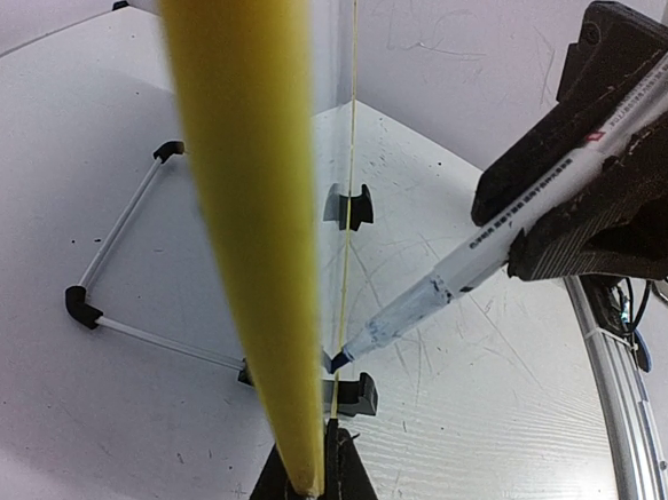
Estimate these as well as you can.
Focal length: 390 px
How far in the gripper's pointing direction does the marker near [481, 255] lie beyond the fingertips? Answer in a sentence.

The forward offset of the marker near [481, 255] from the gripper's fingertips along the gripper's axis is 0.3 in.

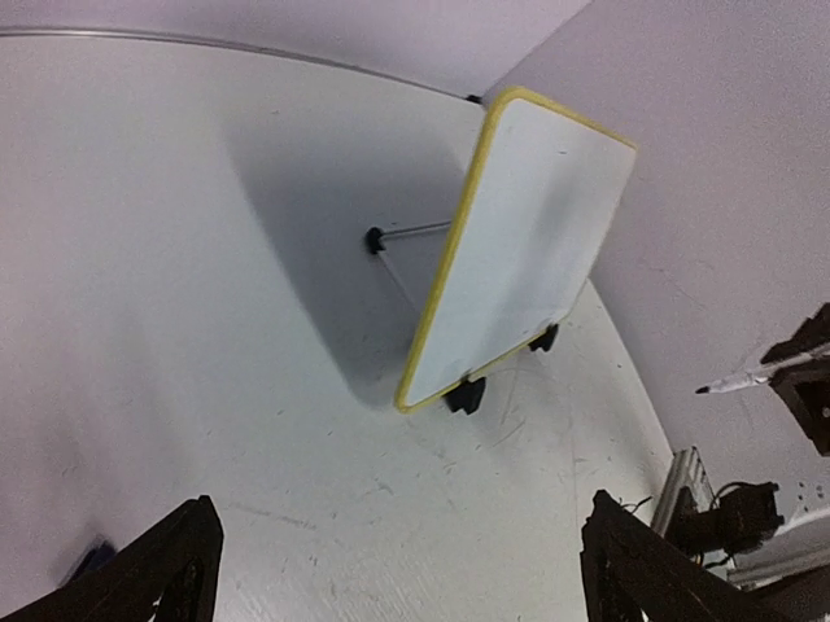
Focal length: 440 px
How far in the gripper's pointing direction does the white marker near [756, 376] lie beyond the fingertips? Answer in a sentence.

The forward offset of the white marker near [756, 376] from the gripper's fingertips along the gripper's axis is 4.0 in.

